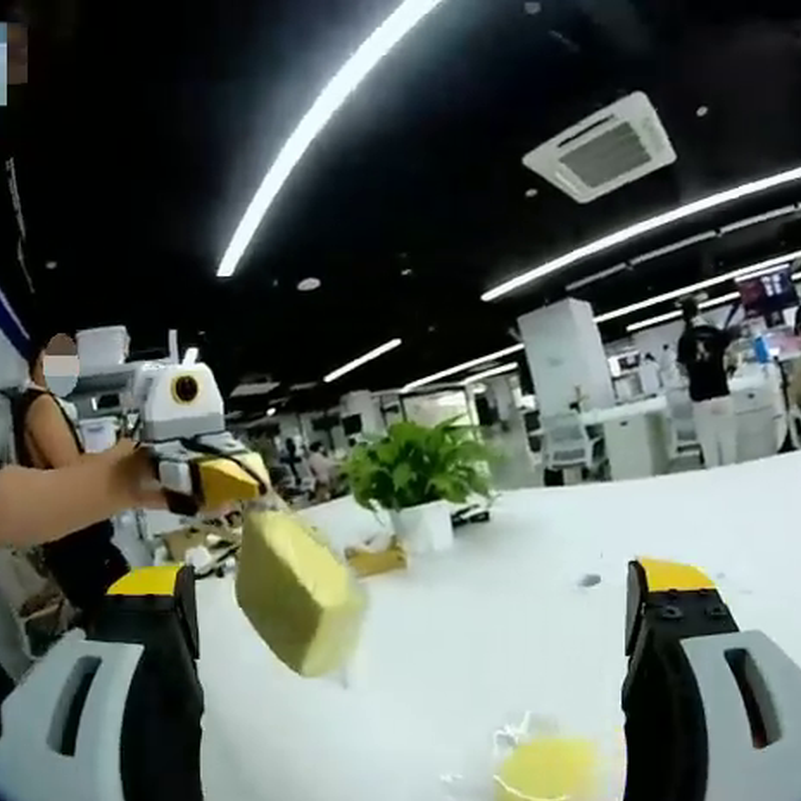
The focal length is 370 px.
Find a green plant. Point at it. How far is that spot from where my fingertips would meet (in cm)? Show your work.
Where the fingertips would meet: at (440, 556), depth ~ 12.8 cm
Green plant: at (420, 465), depth ~ 80.6 cm
Forward = object depth - fingertip depth = 80.6 - 12.8 = 67.8 cm
Right of the fingertips ~ 1.2 cm
Down from the fingertips ~ 7.2 cm
Straight-line distance = sqrt(forward**2 + right**2 + down**2) = sqrt(67.8**2 + 1.2**2 + 7.2**2) = 68.2 cm
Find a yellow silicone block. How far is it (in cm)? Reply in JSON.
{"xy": [297, 594], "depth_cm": 16.1}
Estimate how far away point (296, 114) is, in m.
1.49
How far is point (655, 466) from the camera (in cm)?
256.0
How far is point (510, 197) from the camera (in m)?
2.60
